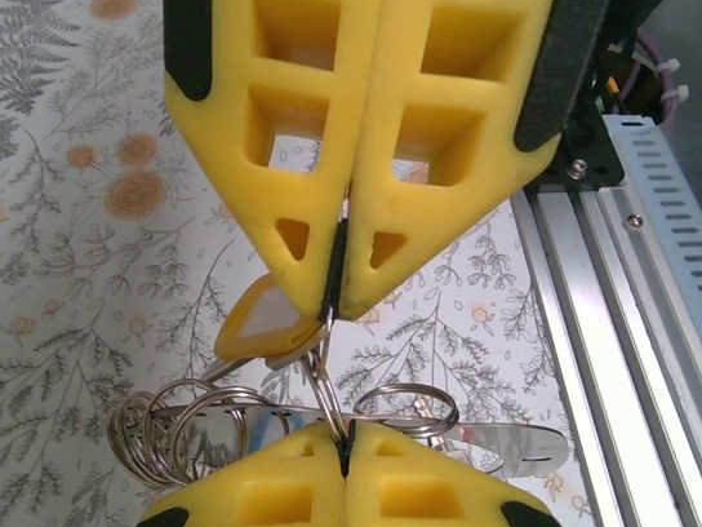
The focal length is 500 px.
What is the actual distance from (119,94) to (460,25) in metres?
0.39

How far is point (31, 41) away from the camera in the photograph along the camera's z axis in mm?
408

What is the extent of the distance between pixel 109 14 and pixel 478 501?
0.50 m

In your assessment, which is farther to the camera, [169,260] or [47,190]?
[47,190]

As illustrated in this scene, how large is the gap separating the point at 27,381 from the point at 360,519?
0.28m

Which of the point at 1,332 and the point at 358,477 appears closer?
the point at 358,477

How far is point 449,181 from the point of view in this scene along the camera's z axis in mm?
75

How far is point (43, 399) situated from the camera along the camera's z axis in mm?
266

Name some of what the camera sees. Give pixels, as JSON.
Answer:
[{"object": "thin wire keyring", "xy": [328, 388]}, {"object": "yellow key", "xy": [260, 332]}]

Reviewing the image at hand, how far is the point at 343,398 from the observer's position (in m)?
0.27

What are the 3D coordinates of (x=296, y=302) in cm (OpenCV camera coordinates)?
(-0.8, 0.6, 7.6)

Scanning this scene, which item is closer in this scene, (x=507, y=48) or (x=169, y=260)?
(x=507, y=48)

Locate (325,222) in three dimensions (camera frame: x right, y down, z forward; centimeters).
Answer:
(-0.4, -0.6, 7.0)

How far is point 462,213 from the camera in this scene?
0.07 metres

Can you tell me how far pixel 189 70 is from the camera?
6.2 cm

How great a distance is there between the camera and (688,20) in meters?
0.45

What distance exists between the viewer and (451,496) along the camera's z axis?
0.07 m

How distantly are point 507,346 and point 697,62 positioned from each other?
322 mm
